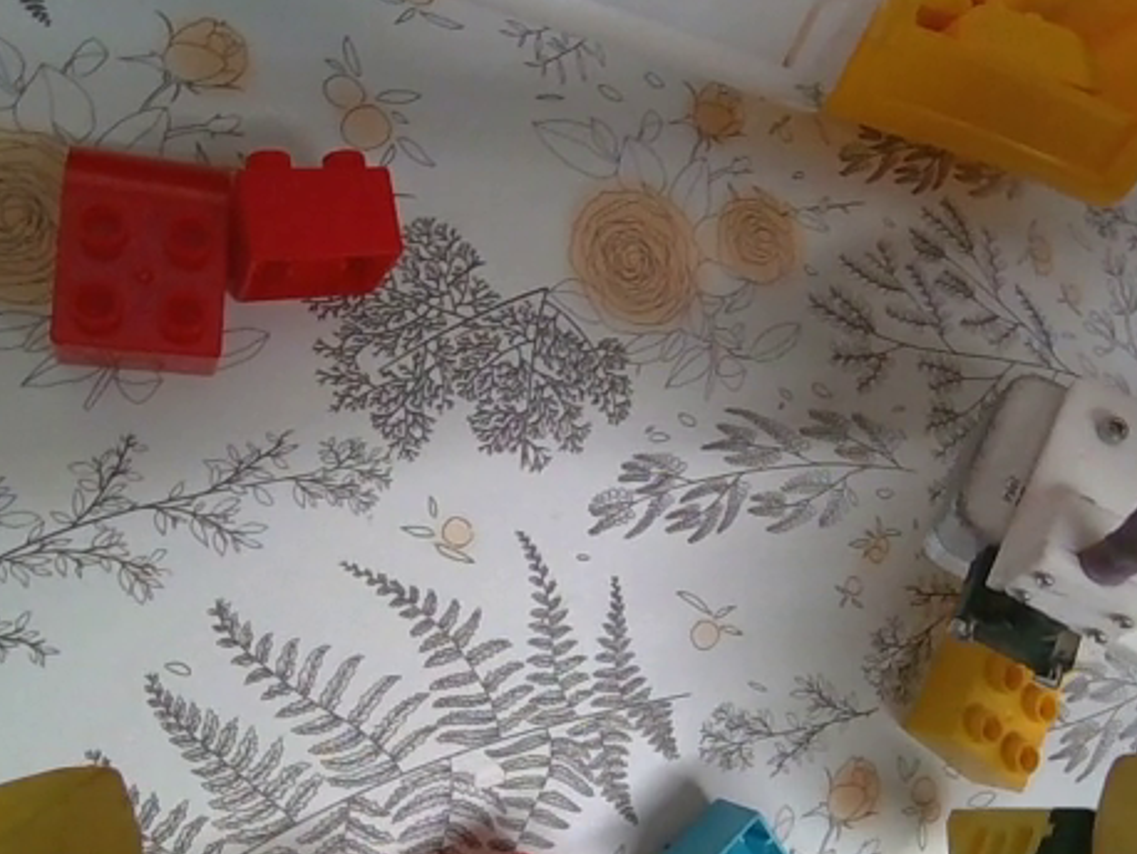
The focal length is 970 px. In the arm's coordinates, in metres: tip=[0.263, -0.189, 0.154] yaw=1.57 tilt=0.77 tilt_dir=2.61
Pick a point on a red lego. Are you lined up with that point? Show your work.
Red lego: at (316, 227)
Where the gripper would land, going straight down: (338, 713)
Gap right in the image ≈ -0.015 m
Gap up in the image ≈ 0.100 m
Image right, in the arm's axes = (cos(yaw), sin(yaw)) = (cos(1.57), sin(1.57)) = (0.001, 1.000)
Image up, in the arm's axes = (-sin(yaw), cos(yaw)) = (-1.000, 0.001)
Move = gap right * image right + gap up * image up = -0.015 * (0.001, 1.000) + 0.100 * (-1.000, 0.001) = (-0.100, -0.015) m
New position = tip + move = (0.263, -0.189) + (-0.100, -0.015) = (0.163, -0.204) m
Length of the move = sqrt((-0.100)^2 + (-0.015)^2) = 0.101 m
Lined up (within 0.02 m)? 0.101 >= 0.02, so no
